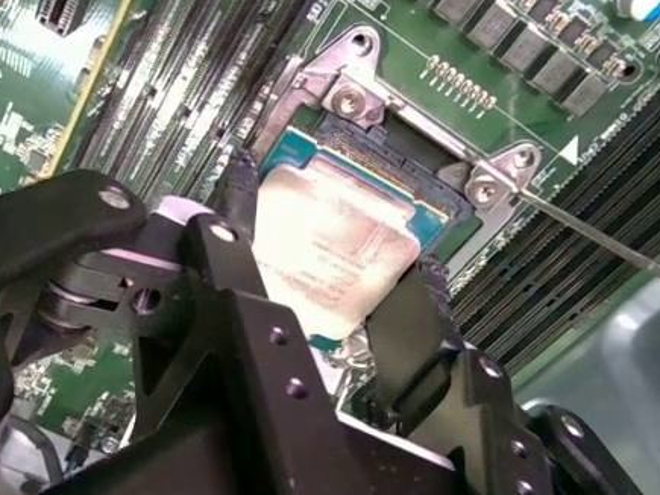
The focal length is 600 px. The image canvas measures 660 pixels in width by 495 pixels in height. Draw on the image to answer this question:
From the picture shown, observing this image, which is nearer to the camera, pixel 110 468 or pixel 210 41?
pixel 110 468

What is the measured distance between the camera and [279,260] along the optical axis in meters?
0.148

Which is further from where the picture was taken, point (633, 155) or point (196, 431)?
point (633, 155)

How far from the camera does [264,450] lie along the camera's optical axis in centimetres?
6.6

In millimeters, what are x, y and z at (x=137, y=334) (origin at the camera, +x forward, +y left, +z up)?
(104, 34, -15)

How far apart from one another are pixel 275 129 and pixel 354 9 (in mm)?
36

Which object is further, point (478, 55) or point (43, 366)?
point (43, 366)

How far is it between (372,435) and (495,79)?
0.109 meters

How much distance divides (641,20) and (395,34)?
0.185ft

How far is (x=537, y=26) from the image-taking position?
0.155m

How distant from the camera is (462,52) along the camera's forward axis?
0.159 m

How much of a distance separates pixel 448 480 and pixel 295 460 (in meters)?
0.034

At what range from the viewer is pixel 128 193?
0.106 m

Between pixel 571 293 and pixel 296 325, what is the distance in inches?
5.34

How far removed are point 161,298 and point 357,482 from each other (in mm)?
51

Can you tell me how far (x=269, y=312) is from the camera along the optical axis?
8.7 centimetres

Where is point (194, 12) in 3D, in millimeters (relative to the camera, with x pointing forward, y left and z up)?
(150, 34, 58)

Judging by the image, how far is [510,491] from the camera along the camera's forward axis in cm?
8.3

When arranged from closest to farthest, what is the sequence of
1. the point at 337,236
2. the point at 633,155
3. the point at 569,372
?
1. the point at 337,236
2. the point at 633,155
3. the point at 569,372

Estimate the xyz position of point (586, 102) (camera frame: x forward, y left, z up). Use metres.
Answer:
(0.160, -0.064, 0.036)

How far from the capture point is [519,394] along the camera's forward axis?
0.720 ft

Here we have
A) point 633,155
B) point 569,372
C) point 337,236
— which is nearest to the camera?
point 337,236

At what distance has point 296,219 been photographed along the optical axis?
0.142 metres
